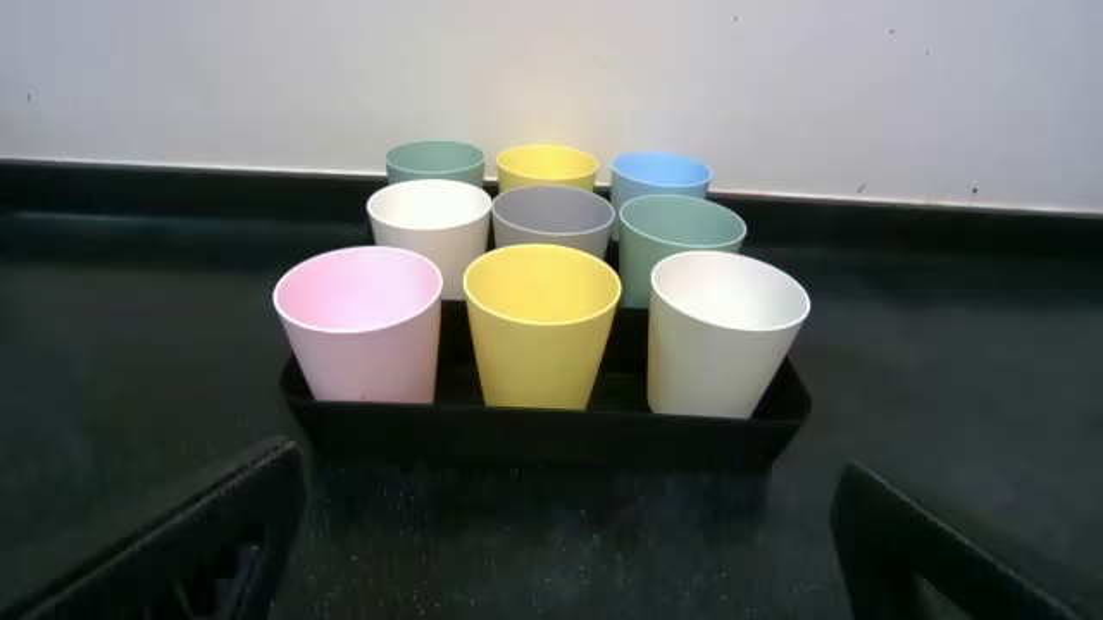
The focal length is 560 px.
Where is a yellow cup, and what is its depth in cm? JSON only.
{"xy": [545, 360], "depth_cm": 26.0}
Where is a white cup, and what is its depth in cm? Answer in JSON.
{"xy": [729, 302], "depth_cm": 33.1}
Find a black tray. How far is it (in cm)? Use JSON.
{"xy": [454, 429], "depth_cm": 27.9}
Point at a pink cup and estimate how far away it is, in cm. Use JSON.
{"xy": [357, 295], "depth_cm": 30.0}
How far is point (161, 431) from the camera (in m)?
0.309
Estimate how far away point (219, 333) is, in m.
0.384
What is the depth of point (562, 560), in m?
0.259
